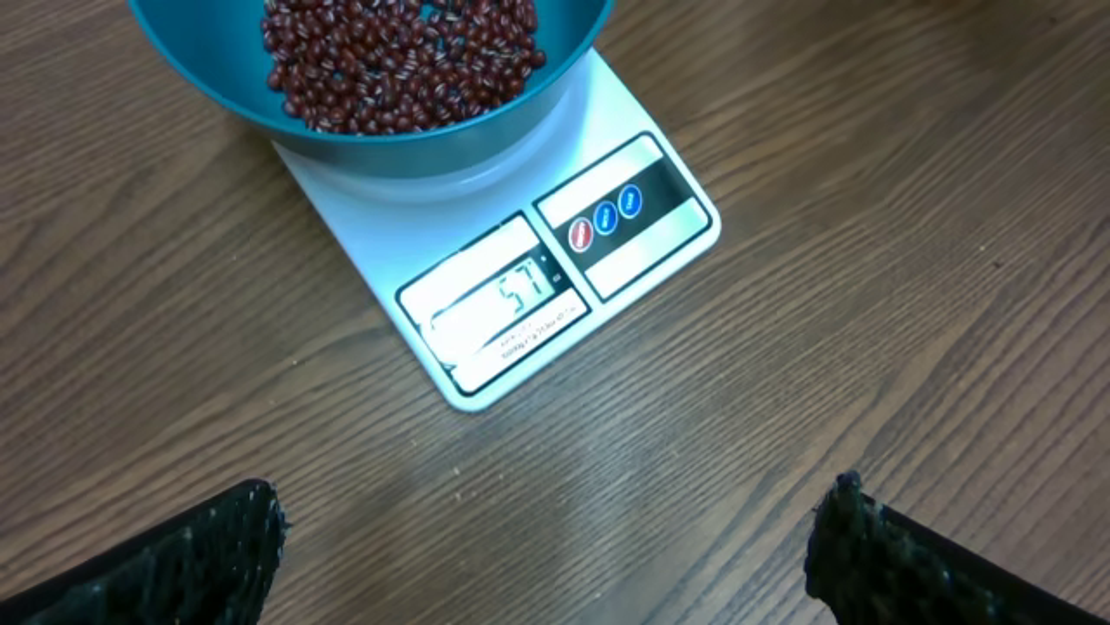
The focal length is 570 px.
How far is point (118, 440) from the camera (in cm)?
23.8
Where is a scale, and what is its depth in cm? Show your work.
Pixel: (507, 250)
Endpoints: (369, 285), (636, 101)
Apparent span = √((636 − 369)² + (285 − 101)²) = 324 px
Physical span ≈ 15.1 cm
Depth = focal length × physical span / apparent span = 570 × 15.1 / 324 = 26.6 cm
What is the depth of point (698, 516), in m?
0.25
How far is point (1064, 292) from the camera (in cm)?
28.9
